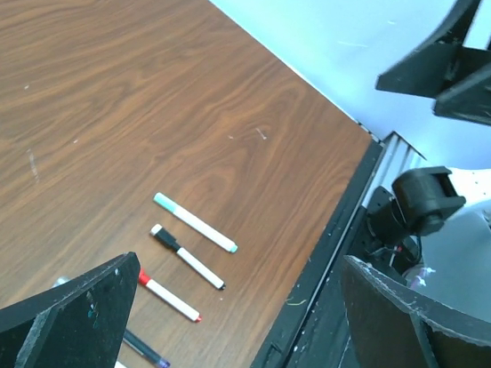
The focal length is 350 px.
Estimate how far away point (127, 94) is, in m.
0.505
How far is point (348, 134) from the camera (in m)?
0.706
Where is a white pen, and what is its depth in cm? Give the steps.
Position in the image: (160, 199)
Endpoints: (155, 195), (235, 250)
Span in the image = sqrt((235 - 155)**2 + (250 - 195)**2) = 97 px
Physical span ~ 12.3 cm
Depth = focal length * physical span / span in the image = 350 * 12.3 / 97 = 44.4 cm
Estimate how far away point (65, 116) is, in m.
0.443
